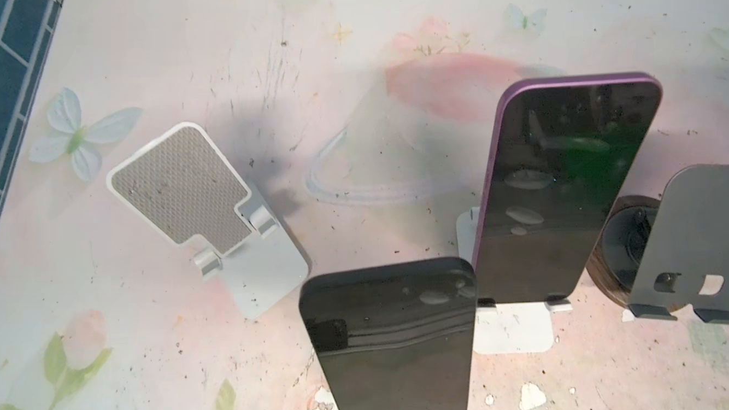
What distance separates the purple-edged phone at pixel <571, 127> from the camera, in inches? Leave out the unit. 6.7
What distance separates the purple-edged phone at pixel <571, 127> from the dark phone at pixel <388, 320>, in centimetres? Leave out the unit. 11.7
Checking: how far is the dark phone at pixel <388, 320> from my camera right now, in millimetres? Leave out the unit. 151
